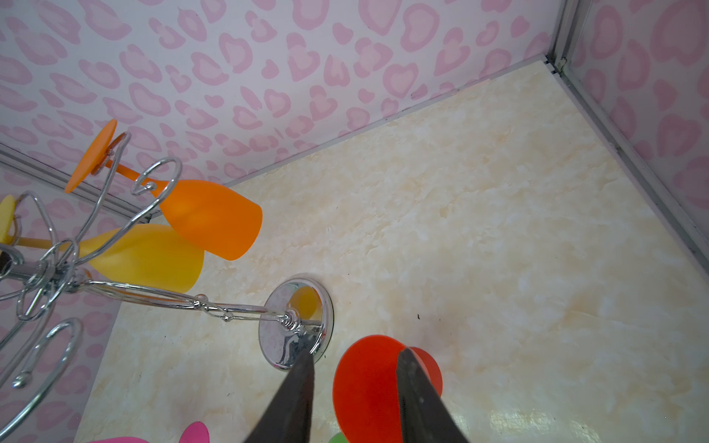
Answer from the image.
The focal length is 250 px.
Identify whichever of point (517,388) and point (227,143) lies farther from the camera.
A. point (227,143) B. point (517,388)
A
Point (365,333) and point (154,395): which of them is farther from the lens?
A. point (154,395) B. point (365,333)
A
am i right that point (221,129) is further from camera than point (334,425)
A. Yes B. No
A
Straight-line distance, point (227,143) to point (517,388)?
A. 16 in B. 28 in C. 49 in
B
